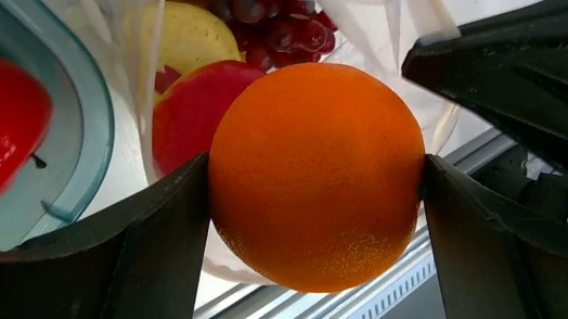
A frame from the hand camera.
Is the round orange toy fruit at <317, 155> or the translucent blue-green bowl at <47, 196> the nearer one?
The round orange toy fruit.

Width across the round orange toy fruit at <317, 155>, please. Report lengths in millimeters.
roughly 62 millimeters

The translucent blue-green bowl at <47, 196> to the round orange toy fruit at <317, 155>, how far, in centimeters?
19.1 centimeters

